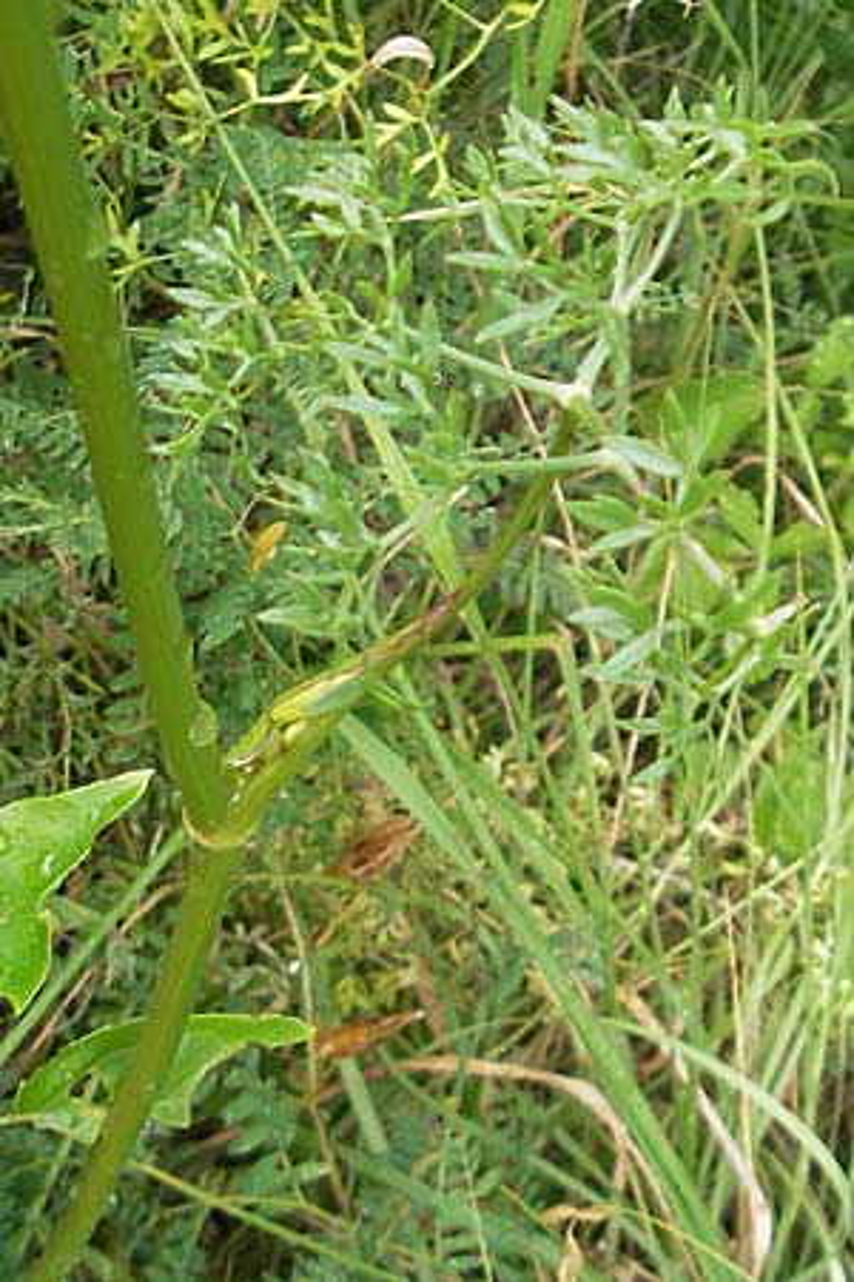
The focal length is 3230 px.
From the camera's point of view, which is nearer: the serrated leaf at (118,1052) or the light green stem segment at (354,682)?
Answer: The light green stem segment is closer to the camera.
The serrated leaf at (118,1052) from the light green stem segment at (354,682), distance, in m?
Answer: Around 0.108 m.
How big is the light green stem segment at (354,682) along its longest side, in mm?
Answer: Around 86 mm, longest side.
